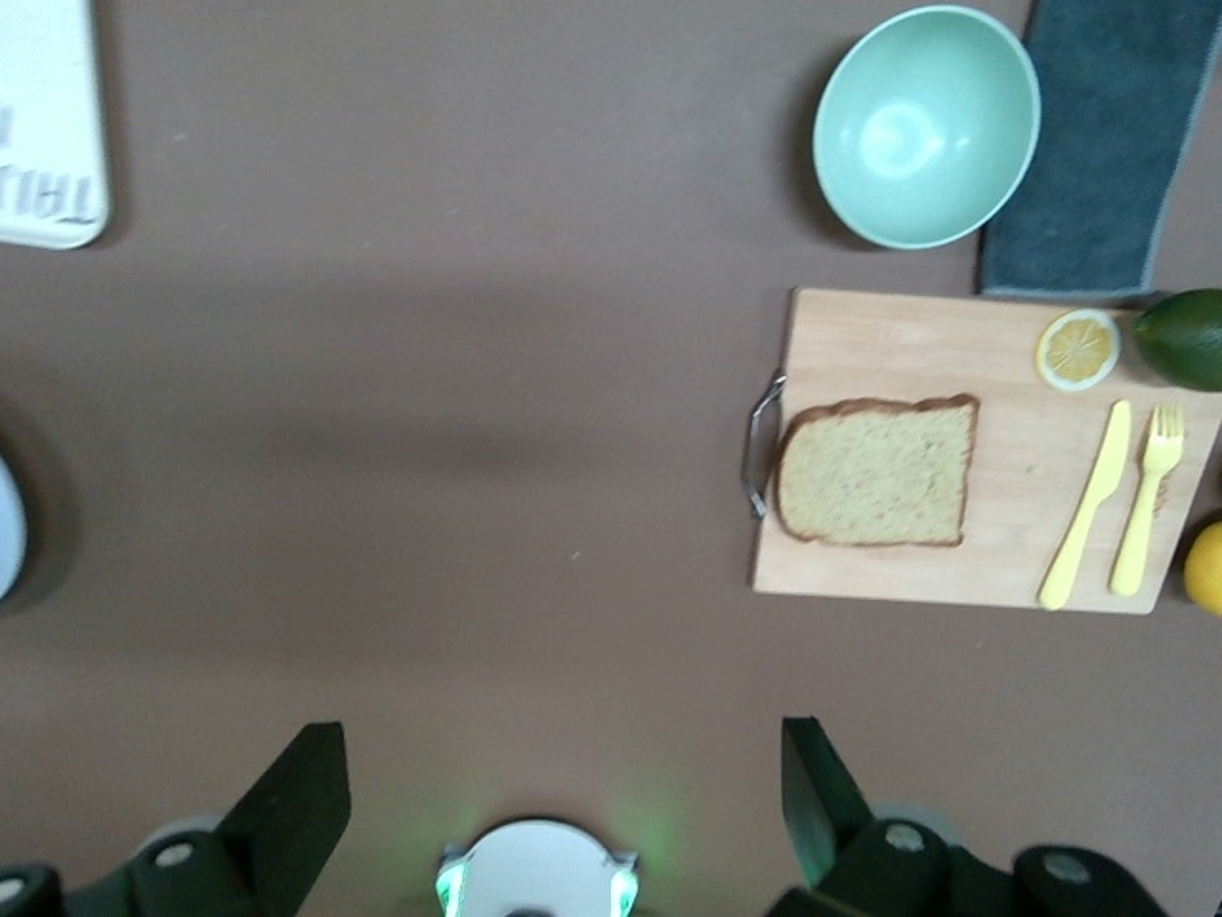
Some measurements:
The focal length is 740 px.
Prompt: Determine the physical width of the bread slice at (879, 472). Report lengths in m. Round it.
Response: approximately 0.15m

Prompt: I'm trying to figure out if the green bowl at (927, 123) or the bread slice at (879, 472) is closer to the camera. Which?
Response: the green bowl

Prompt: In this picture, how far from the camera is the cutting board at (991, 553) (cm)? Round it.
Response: approximately 58cm

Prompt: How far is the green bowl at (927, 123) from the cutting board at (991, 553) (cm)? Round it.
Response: approximately 32cm

